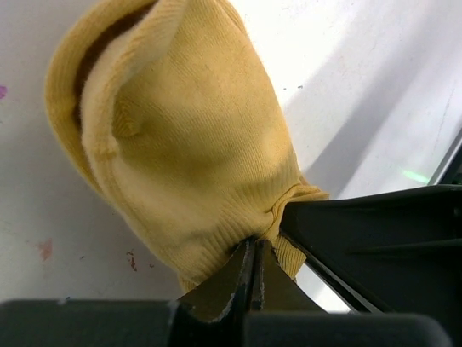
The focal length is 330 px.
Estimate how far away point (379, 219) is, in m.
0.142
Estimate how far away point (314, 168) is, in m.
0.174
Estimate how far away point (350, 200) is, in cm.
14.6
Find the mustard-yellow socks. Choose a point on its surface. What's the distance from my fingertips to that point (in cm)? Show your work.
Where the fingertips would meet: pixel (257, 246), depth: about 14.9 cm
Mustard-yellow socks: pixel (179, 145), depth: about 10.3 cm
Forward = object depth - fingertip depth = 10.3 - 14.9 = -4.6 cm
Right of the fingertips: about -2.3 cm
Down from the fingertips: about -3.7 cm
Total distance = sqrt(forward^2 + right^2 + down^2) = sqrt((-4.6)^2 + (-2.3)^2 + (-3.7)^2) = 6.3 cm
